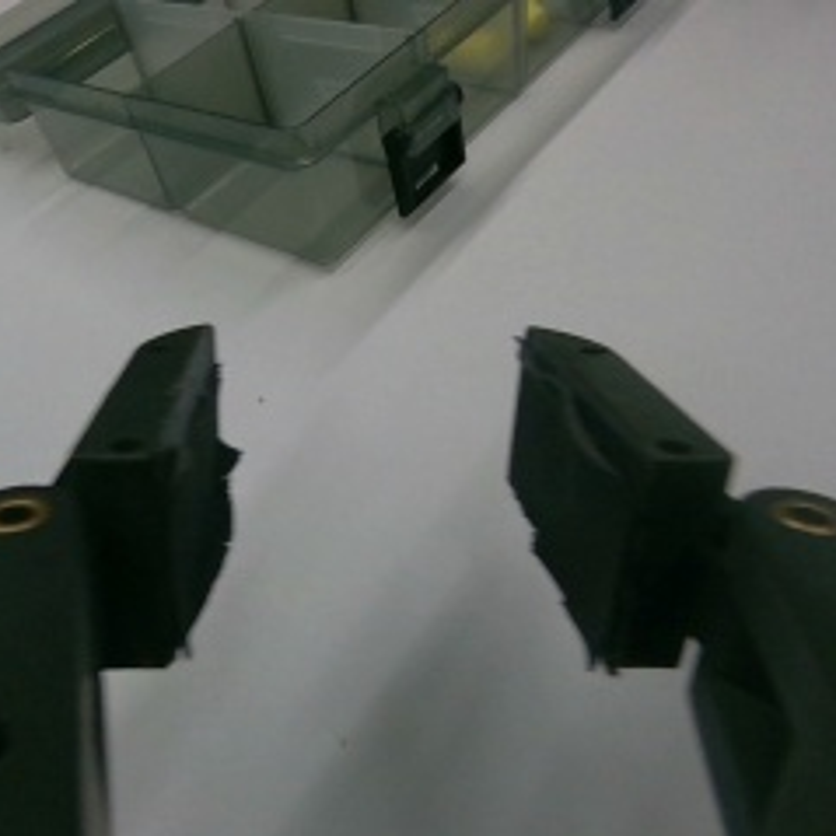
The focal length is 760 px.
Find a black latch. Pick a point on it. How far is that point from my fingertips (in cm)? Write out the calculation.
Where the fingertips would meet: pixel (387, 463), depth ≈ 11.2 cm
Black latch: pixel (418, 113), depth ≈ 18.8 cm
Ahead = object depth - fingertip depth = 18.8 - 11.2 = 7.6 cm
Right of the fingertips ≈ 1.5 cm
Down from the fingertips ≈ -8.2 cm
Distance = √(ahead² + right² + down²) = √(7.6² + 1.5² + (-8.2)²) = 11.3 cm
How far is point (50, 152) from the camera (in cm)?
28.7
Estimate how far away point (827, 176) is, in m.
0.186
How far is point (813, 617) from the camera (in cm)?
6.2
